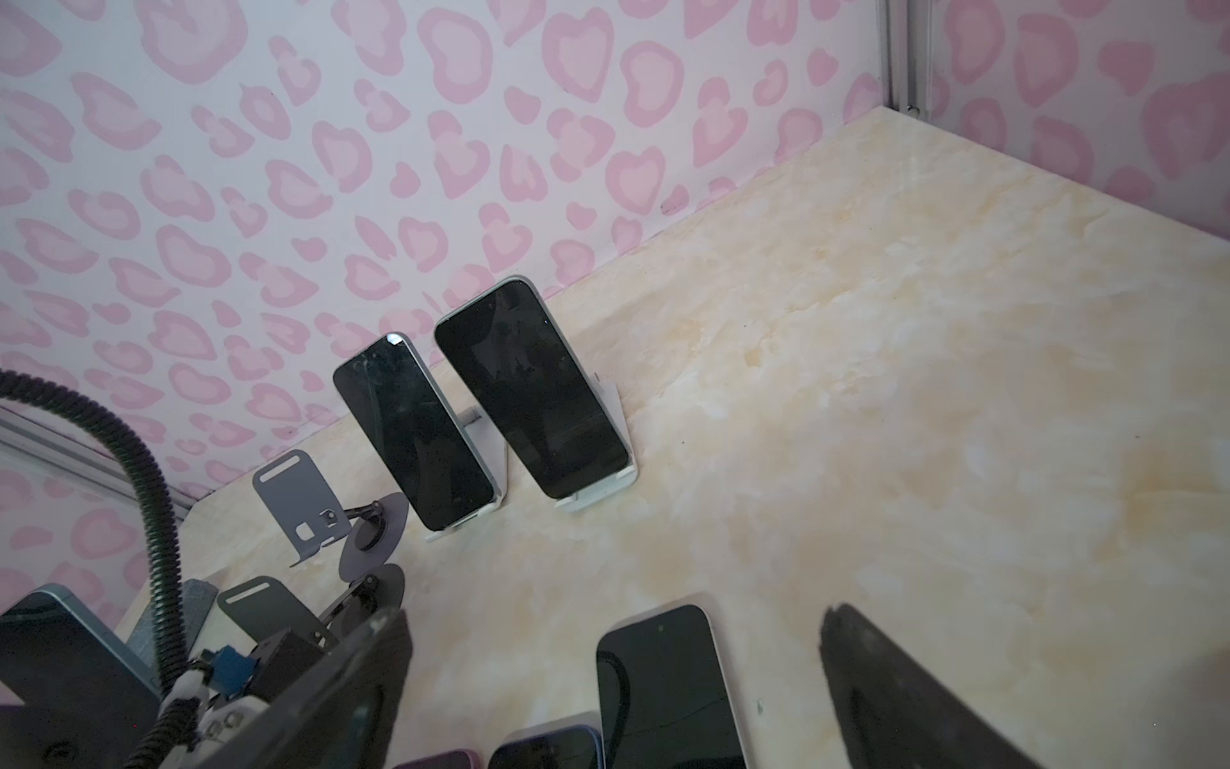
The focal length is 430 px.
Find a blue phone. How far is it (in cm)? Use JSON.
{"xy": [561, 743], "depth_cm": 22.9}
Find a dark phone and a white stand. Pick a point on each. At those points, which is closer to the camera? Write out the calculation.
Dark phone: at (501, 343), depth ~ 27.1 cm
White stand: at (599, 489), depth ~ 31.7 cm
Depths: 27.1 < 31.7
Answer: dark phone
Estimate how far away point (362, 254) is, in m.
0.530
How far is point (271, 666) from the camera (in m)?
0.216
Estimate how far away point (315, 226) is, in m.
0.504
